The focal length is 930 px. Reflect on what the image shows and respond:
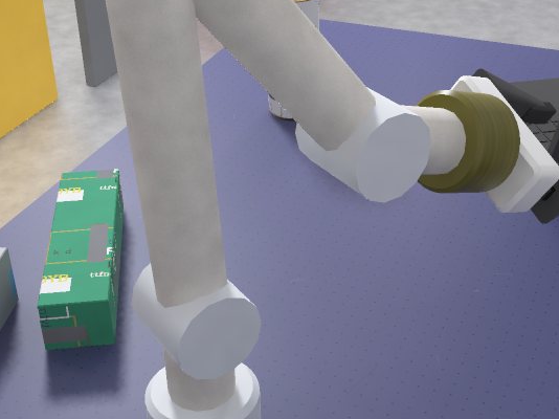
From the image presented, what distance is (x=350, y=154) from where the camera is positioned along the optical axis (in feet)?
1.66

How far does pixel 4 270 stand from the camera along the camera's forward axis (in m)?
0.69

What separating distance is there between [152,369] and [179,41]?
0.28m

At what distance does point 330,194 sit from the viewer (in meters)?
0.84

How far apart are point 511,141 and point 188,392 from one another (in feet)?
0.82

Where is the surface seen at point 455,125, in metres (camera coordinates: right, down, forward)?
(0.108, -0.051, 0.565)

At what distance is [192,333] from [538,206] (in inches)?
10.10

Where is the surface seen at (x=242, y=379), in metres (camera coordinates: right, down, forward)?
(-0.023, 0.106, 0.582)

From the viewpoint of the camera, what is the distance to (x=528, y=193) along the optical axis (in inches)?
23.29

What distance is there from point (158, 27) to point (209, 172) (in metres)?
0.09

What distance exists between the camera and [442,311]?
69.2 centimetres

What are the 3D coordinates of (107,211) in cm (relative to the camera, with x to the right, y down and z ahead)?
(-13.8, 0.1, 74.8)

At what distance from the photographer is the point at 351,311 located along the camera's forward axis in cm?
69.4

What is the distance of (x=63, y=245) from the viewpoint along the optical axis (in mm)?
707

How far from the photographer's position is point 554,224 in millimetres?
789

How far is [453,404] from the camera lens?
60.8cm
